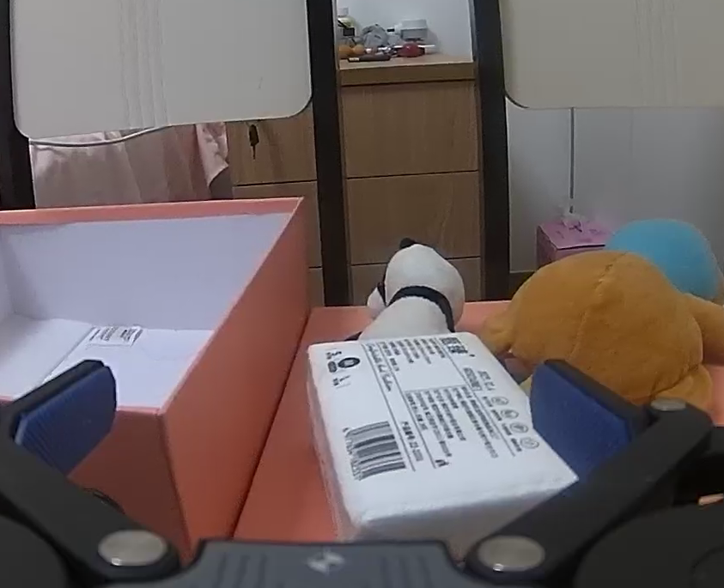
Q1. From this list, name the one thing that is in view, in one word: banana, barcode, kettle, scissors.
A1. barcode

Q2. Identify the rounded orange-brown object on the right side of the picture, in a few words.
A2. an orange-brown plush toy

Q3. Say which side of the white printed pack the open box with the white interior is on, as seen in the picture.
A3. on its left

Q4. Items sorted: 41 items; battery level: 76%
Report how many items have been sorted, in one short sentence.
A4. 41 items have been sorted.

Q5. Estimate the distance that separates the salmon box at (133, 293) and the white printed tissue pack at (425, 421). Answer in cm. Just the number.
A5. 38.3

